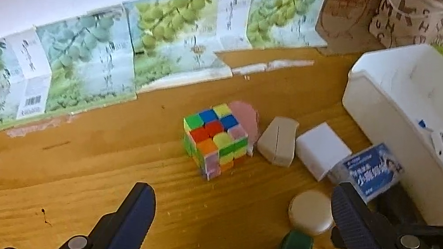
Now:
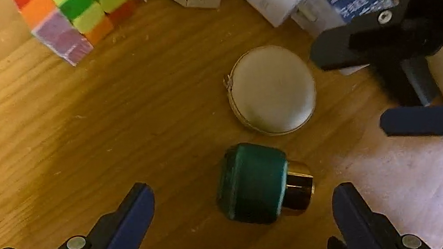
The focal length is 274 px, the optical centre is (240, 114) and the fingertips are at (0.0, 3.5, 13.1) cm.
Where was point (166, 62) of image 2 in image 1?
[258, 190]
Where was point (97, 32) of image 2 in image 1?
[225, 166]
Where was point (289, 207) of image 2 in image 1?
out of view
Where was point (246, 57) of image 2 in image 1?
[300, 194]
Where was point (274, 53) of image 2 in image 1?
[315, 194]
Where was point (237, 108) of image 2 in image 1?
[291, 217]
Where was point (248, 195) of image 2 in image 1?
out of view
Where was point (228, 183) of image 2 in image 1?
out of view
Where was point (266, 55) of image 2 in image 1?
[310, 194]
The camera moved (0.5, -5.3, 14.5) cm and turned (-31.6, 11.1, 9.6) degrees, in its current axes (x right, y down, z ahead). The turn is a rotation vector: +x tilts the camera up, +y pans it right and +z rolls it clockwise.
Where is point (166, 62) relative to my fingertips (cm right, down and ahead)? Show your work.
Match in image 1: (258, 190)
Lens distortion: too large to triangulate
Depth by eye ≈ 15.9 cm
Right of the camera ≈ -4.5 cm
Down from the camera ≈ -3.1 cm
Offset = (right, down, depth) − fingertips = (-4.5, -3.1, 15.9) − (0.0, 3.5, 13.1) = (-4.5, -6.6, 2.8) cm
Is that point where the fingertips would close? no
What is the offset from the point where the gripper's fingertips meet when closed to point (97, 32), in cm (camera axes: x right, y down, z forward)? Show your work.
Match in image 1: (225, 166)
Lens distortion: too large to triangulate
Depth by eye ≈ 14.0 cm
Right of the camera ≈ -8.4 cm
Down from the camera ≈ -4.8 cm
Offset = (right, down, depth) − fingertips = (-8.4, -4.8, 14.0) − (0.0, 3.5, 13.1) = (-8.4, -8.3, 0.9) cm
Is that point where the fingertips would close? no
